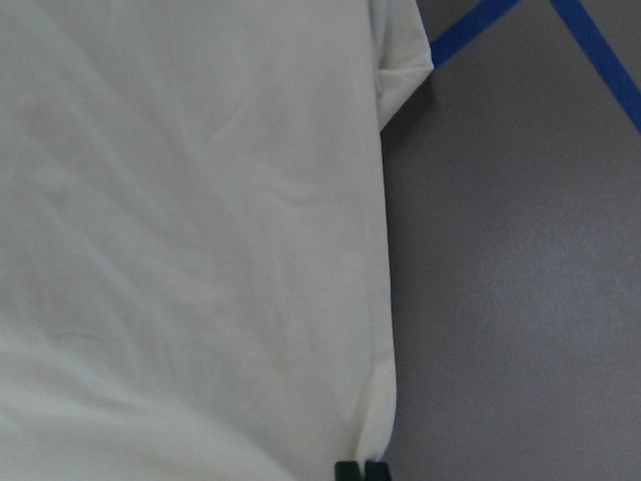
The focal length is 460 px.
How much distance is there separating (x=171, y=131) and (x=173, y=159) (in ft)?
0.04

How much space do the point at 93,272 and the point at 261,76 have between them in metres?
0.12

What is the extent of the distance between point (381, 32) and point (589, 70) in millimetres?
94

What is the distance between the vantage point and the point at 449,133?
0.21 metres

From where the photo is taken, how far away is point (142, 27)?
0.657 ft

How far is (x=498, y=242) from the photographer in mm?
214

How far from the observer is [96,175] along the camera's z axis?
8.32 inches

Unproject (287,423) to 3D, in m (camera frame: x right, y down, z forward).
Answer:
(-0.014, 0.076, 0.190)

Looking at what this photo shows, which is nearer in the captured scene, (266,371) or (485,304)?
(266,371)

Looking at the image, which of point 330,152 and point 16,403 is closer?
point 330,152

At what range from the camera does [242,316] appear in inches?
7.98

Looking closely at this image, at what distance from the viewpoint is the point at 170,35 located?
0.20 m

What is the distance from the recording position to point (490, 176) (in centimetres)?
21.0

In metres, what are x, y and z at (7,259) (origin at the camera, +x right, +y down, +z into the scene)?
(-0.148, 0.009, 0.218)

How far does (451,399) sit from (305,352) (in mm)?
85

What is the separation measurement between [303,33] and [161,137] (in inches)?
3.04

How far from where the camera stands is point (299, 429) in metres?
0.19

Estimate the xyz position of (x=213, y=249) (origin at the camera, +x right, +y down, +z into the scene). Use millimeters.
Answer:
(-48, 4, 207)

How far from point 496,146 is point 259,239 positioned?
0.11 meters

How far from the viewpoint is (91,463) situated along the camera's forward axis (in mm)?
214
